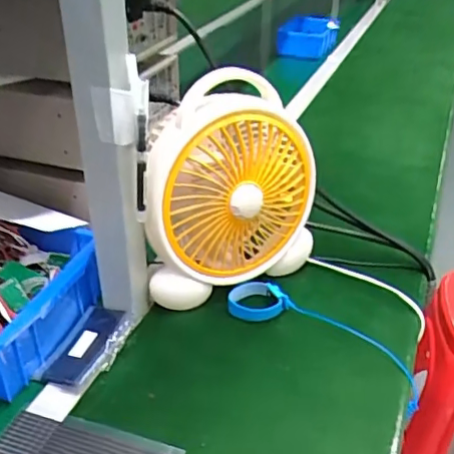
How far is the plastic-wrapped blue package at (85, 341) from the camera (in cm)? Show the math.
Endpoints: (116, 310), (53, 383)
True span ≈ 10.3 cm
Span in pixels = sqrt((116 - 53)^2 + (383 - 310)^2) = 96 px
Focal length ≈ 570 px
Depth = focal length * true span / span in pixels = 570 * 10.3 / 96 = 61.2 cm
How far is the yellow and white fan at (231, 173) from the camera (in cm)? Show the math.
Endpoints: (229, 66), (229, 286)
True span ≈ 25.2 cm
Span in pixels = 286 - 66 = 220 px
Depth = focal length * true span / span in pixels = 570 * 25.2 / 220 = 65.3 cm
